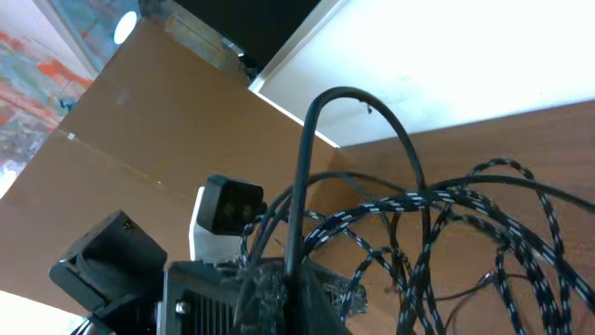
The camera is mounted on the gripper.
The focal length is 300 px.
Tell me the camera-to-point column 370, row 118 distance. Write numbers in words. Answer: Eight hundred thirty-four millimetres.
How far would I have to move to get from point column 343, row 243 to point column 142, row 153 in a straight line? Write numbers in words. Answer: Six hundred twenty millimetres.
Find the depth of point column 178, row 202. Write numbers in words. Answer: Nine hundred three millimetres.
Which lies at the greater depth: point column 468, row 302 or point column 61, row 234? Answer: Point column 61, row 234.
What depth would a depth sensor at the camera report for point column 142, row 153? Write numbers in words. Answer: Eight hundred sixty-nine millimetres.
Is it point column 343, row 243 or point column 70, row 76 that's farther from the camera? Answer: Point column 70, row 76.
